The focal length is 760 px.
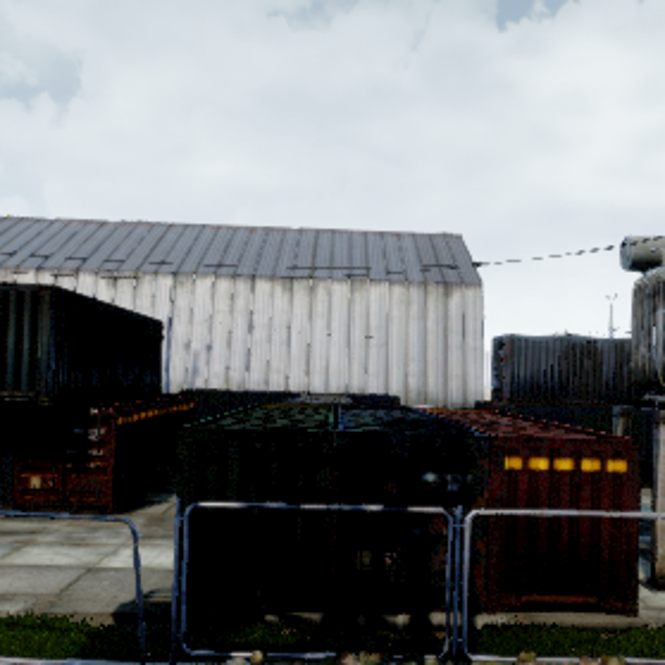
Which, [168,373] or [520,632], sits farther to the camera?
[168,373]

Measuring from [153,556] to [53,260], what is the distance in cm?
4768

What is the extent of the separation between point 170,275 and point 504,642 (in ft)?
162

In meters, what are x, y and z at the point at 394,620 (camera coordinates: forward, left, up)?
(12.26, -1.03, -4.74)

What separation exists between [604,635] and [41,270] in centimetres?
5342

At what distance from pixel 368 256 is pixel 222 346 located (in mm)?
14737

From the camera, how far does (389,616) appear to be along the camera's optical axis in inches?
487

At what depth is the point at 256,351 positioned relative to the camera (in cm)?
5609

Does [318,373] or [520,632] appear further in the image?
[318,373]

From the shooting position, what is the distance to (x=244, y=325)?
56664 millimetres

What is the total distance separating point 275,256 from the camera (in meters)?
62.1

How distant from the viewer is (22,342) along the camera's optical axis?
19.2 meters

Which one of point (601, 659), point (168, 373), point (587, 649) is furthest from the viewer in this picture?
point (168, 373)

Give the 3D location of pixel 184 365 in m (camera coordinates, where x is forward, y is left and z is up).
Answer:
(55.78, 10.61, -2.53)

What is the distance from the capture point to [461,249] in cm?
6539

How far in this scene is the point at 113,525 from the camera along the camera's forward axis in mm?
19398

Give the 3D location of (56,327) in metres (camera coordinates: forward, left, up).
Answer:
(19.81, 7.01, 0.08)

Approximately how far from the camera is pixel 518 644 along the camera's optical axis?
11.2 meters

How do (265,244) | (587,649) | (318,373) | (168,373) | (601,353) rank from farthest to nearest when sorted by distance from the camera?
(265,244), (318,373), (168,373), (601,353), (587,649)

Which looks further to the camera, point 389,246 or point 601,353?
point 389,246

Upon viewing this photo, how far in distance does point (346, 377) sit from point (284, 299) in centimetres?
760

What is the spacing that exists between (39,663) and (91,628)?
6.58ft

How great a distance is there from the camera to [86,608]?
12.5m
